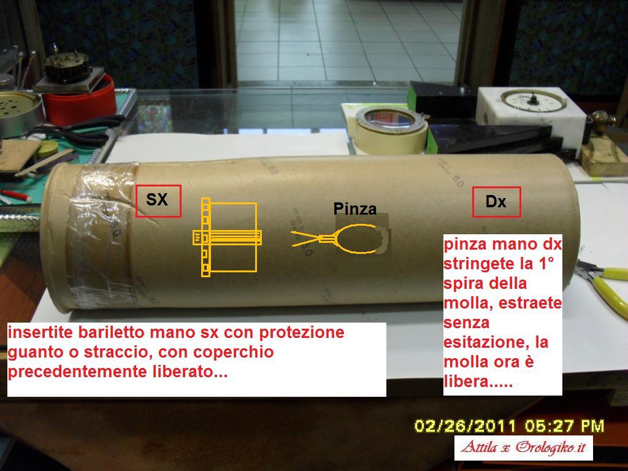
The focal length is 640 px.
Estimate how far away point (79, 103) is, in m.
0.984
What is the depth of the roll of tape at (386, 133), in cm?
99.3
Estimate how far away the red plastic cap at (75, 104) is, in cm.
100.9
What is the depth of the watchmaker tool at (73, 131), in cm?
97.2
